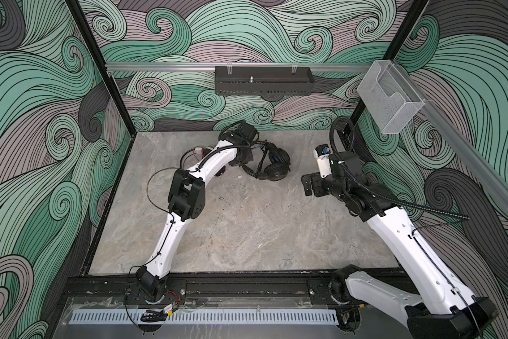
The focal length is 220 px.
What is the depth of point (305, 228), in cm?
89.6
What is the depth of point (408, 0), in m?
0.810
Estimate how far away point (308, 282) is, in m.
0.763
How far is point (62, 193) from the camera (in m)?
0.762
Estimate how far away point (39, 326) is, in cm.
65.9
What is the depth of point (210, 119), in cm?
122.2
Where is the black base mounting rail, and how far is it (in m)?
(242, 293), 0.761 m
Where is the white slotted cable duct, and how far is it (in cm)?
(76, 317), 70.6 cm
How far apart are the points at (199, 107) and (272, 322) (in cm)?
94.6
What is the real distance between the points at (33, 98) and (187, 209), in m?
0.548
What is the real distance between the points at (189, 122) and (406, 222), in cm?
102.9
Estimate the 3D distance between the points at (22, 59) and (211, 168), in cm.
59.6
